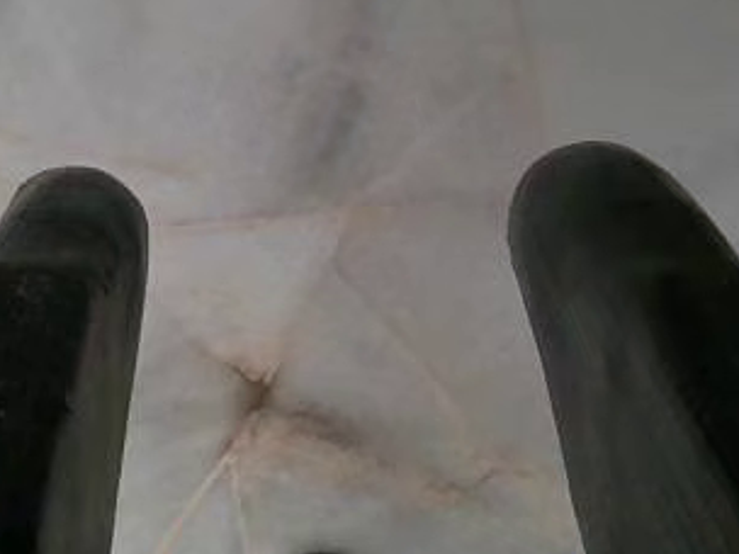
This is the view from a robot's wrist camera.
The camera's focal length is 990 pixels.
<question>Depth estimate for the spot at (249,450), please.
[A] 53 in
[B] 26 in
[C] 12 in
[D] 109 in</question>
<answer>B</answer>
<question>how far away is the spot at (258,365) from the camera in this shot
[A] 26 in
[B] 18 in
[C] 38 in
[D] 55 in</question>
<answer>A</answer>
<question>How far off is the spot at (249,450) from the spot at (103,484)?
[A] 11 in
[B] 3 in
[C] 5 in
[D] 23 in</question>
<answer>D</answer>
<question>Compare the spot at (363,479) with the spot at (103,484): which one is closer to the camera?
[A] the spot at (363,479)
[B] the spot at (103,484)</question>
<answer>B</answer>
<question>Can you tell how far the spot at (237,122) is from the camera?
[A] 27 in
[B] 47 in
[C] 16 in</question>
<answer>A</answer>
